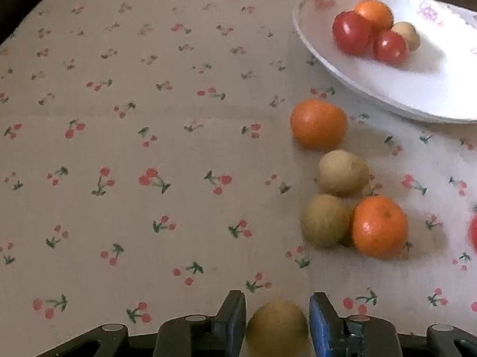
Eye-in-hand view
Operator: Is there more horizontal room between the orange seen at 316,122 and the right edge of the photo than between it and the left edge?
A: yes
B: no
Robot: B: no
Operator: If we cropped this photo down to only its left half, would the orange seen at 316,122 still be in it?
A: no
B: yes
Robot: A: no
